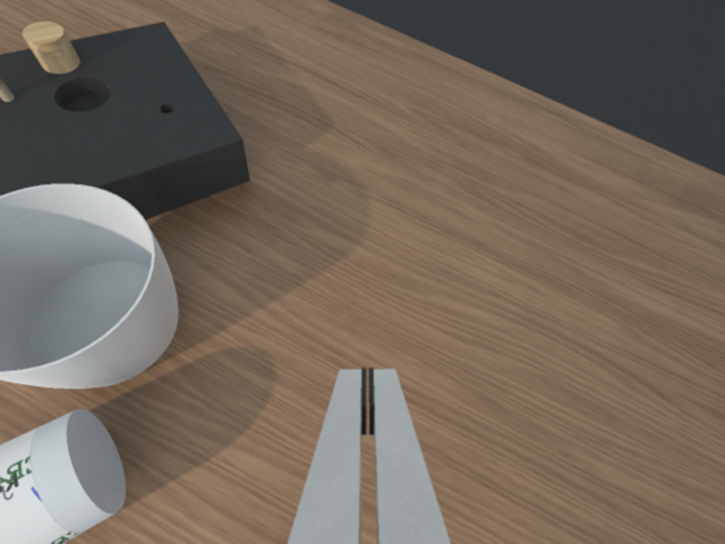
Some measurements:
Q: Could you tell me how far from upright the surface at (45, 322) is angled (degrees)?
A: 90
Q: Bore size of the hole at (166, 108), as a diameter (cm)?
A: 1
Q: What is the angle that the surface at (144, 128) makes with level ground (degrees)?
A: 0
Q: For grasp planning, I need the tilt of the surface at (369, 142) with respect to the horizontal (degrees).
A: 0
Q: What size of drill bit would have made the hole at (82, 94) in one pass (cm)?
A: 4
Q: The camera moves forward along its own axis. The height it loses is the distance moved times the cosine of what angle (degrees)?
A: 28
